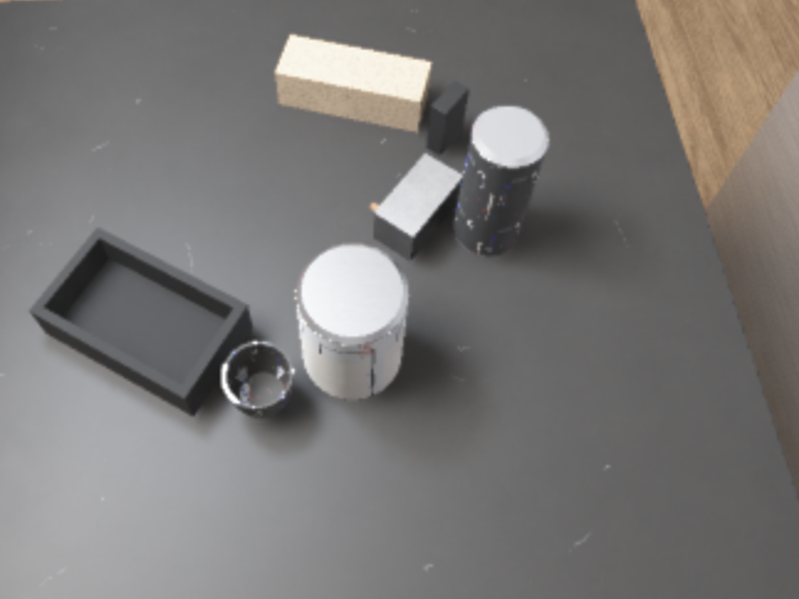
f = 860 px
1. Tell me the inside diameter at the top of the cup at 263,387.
Roughly 4.5cm
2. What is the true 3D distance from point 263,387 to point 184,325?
Roughly 8.0cm
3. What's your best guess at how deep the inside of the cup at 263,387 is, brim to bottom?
Roughly 3.9cm
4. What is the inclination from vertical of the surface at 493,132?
Roughly 88°
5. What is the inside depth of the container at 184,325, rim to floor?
Roughly 3.3cm
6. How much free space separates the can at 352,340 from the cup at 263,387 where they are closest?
Roughly 1.2cm
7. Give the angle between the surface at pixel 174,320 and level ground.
Roughly 0°
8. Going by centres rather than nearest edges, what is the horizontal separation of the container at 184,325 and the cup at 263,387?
Roughly 10.6cm
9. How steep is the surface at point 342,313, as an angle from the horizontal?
Roughly 0°
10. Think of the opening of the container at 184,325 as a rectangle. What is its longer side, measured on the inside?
Roughly 12.3cm
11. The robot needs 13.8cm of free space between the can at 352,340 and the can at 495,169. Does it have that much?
No
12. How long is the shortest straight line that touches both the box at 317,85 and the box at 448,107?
Roughly 1.6cm
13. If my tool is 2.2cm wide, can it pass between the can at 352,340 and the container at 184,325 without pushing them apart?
Yes
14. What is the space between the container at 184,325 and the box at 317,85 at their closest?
Roughly 19.8cm
